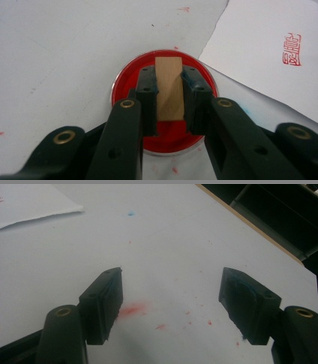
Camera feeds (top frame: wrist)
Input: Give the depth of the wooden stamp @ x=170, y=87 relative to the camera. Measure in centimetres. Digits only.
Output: 10.0
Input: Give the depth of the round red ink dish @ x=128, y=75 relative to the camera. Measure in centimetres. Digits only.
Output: 12.5
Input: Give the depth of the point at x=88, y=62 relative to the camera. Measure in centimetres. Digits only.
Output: 14.3
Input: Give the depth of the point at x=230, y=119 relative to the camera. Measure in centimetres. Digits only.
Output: 6.7
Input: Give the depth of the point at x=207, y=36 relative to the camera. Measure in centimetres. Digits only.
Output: 14.8
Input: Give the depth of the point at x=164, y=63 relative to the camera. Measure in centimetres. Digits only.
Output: 10.2
